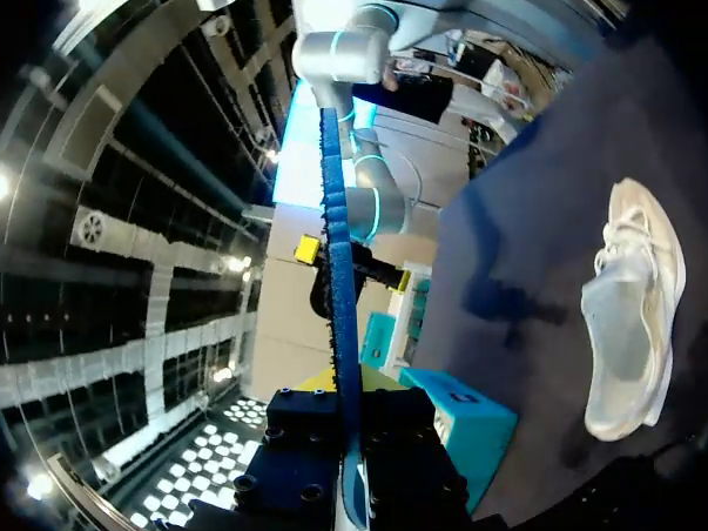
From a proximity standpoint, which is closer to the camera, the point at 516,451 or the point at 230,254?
the point at 516,451

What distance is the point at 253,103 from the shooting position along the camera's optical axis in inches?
189.33

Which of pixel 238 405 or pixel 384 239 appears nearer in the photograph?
pixel 384 239

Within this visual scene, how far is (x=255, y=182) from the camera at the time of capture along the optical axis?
616.2cm

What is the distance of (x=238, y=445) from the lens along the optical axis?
4706 millimetres

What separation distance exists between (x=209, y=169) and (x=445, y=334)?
5.69 metres

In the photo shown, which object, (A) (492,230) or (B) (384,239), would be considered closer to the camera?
(A) (492,230)

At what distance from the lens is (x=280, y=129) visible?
5822 mm

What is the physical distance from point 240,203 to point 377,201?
6326 millimetres

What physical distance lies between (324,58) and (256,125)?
6343 millimetres

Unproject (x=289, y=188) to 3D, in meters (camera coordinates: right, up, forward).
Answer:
(-0.498, 0.595, 1.811)

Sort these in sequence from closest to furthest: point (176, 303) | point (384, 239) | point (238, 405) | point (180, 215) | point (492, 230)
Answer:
point (492, 230)
point (384, 239)
point (180, 215)
point (176, 303)
point (238, 405)

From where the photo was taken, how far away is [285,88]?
512.7 centimetres

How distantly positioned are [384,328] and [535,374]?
142.1cm

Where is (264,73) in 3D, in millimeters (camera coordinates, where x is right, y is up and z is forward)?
(-2220, 4795, 4516)

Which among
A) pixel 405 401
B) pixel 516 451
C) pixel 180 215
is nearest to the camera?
pixel 405 401

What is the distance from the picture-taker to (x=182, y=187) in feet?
13.04

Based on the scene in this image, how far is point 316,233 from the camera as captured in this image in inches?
87.95

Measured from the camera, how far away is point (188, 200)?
4.29m

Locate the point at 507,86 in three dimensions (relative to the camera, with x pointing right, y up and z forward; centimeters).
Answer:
(129.5, 152.2, 137.8)

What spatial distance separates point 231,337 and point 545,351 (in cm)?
808.8

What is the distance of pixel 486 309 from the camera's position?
20.84 inches

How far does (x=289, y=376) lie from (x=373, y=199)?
235.3cm
